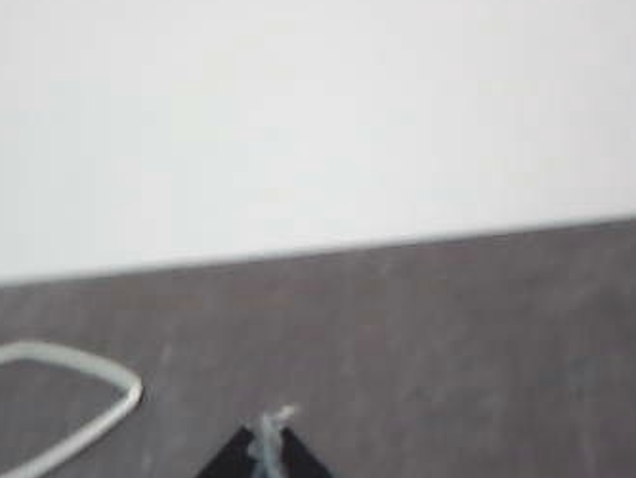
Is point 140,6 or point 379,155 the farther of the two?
point 379,155

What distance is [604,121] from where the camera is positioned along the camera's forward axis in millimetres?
766

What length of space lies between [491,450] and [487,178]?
14.15 inches

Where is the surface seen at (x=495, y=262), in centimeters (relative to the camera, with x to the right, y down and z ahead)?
(14.8, 2.0, 72.6)

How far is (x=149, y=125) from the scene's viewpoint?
0.747 meters

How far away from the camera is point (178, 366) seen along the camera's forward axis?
0.596 metres

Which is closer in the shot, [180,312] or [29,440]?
[29,440]

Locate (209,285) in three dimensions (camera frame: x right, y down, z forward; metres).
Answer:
(-0.093, 0.040, 0.733)

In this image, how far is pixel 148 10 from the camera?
709 mm

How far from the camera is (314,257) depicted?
2.546ft

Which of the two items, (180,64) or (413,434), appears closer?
(413,434)

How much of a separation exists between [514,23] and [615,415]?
0.365 m

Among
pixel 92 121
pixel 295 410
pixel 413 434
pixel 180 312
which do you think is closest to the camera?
pixel 413 434

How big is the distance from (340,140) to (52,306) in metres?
0.287

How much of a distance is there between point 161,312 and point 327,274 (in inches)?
5.71

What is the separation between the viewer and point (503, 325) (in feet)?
2.002

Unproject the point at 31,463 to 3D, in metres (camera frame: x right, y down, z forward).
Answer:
(-0.168, 0.132, 0.494)

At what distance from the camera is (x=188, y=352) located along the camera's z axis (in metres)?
0.614

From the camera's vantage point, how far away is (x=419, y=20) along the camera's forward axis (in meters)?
0.724

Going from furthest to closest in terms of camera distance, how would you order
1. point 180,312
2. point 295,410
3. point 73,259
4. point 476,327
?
point 73,259, point 180,312, point 476,327, point 295,410

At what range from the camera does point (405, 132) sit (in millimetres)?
762

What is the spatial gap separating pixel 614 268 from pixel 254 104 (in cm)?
32.4

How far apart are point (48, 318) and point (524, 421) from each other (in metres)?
0.399
